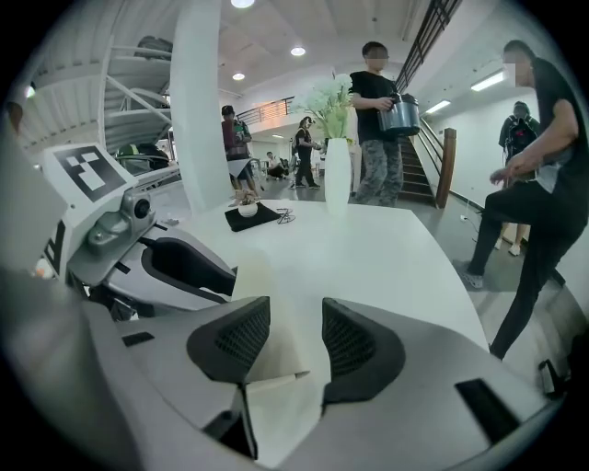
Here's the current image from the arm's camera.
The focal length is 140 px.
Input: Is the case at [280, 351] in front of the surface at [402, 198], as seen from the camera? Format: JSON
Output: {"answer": true}
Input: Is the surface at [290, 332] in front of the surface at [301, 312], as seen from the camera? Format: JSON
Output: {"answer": true}
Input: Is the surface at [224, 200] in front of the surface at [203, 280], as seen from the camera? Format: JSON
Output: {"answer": false}
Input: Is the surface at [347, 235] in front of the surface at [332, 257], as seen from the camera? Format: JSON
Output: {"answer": false}
